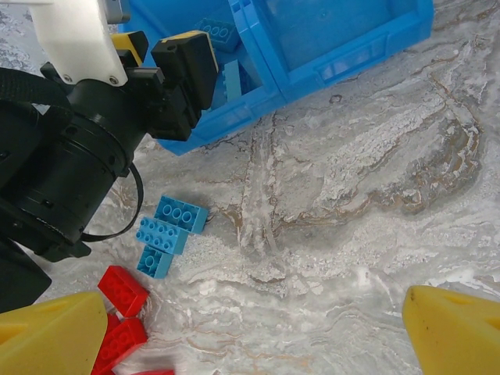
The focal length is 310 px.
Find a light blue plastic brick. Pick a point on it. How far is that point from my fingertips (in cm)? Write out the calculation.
Where the fingertips would meet: at (254, 303), depth ≈ 9.3 cm
Light blue plastic brick: at (160, 234), depth ≈ 37.5 cm
Ahead = object depth − fingertip depth = 37.5 − 9.3 = 28.2 cm
Right of the fingertips ≈ -11.2 cm
Down from the fingertips ≈ 2.2 cm
Total distance = √(ahead² + right² + down²) = √(28.2² + (-11.2)² + 2.2²) = 30.4 cm
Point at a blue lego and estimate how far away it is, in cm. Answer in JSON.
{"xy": [224, 37], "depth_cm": 41.2}
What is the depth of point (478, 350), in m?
0.065
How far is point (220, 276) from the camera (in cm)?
34.8
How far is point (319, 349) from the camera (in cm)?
28.6
